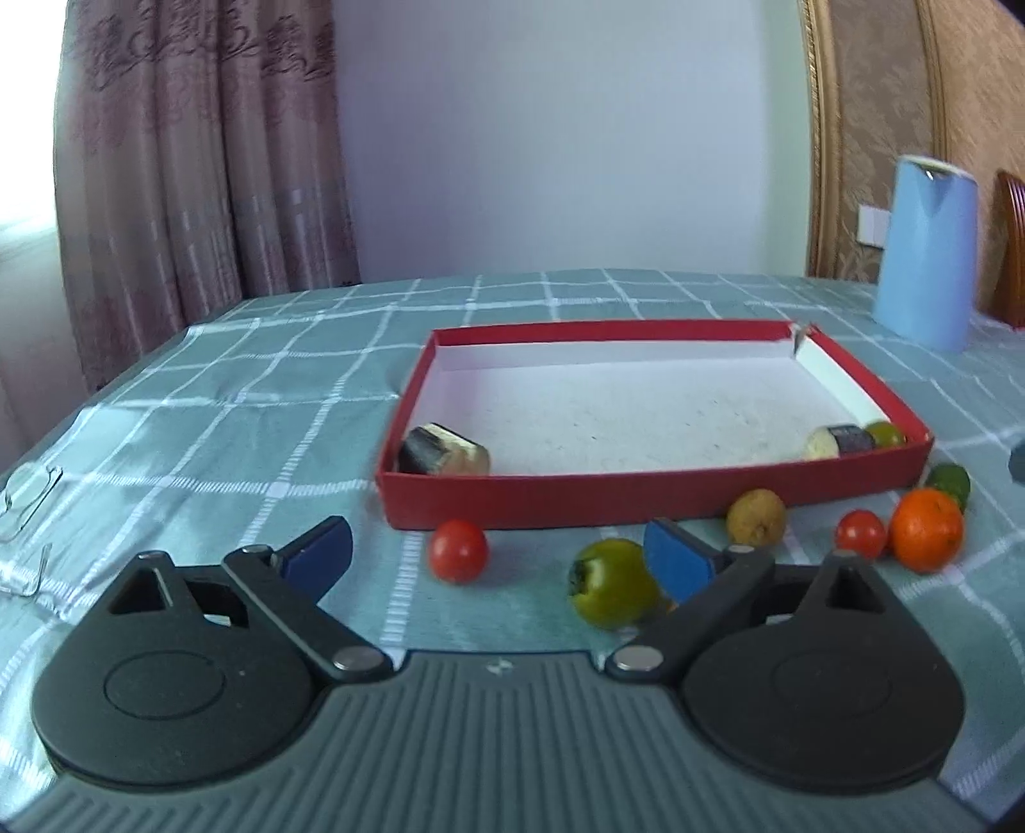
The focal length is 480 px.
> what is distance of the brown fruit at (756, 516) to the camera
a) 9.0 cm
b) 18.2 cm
b
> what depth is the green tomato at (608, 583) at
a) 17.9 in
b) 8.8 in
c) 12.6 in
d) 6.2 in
d
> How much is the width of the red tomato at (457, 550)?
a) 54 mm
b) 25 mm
b
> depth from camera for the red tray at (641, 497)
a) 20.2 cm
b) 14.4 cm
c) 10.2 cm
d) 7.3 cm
a
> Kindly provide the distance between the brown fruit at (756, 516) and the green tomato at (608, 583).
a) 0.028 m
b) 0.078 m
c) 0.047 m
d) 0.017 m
b
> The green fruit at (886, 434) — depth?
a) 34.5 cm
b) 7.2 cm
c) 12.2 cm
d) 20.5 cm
d
